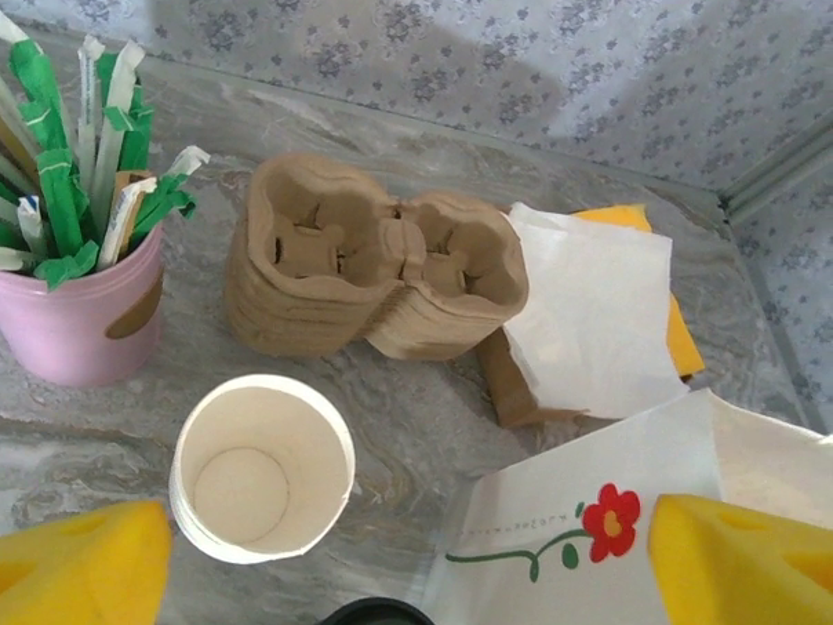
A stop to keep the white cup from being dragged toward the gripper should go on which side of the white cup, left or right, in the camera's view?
right

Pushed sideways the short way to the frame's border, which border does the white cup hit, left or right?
left

